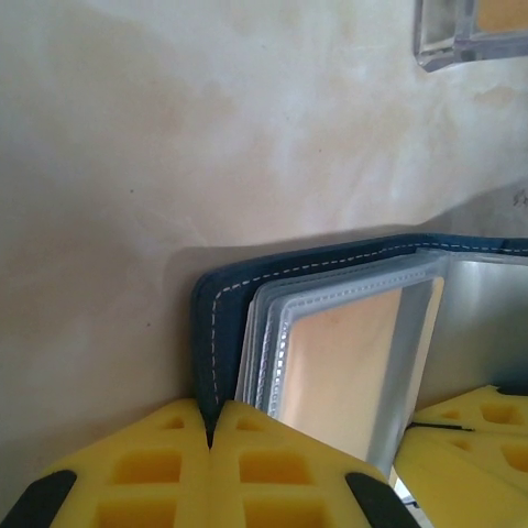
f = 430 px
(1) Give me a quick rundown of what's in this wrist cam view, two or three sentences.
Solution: A dark blue item with light stitching along its edge and clear plastic sleeves inside, like a wallet or card holder, sits over a mottled beige surface. Yellow gripper fingers with cutouts and black parts come in from the bottom, with more yellow fingers at the lower right. Part of a clear plastic object with a tan area shows at the top right corner.
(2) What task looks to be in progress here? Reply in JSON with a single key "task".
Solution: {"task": "handling a stitched wallet-like holder with clear plastic sleeves"}
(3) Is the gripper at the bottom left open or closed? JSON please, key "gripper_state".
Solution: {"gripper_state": "closed"}
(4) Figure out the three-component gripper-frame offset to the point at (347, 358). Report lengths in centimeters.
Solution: right 3.3, up 0.7, forward 1.5
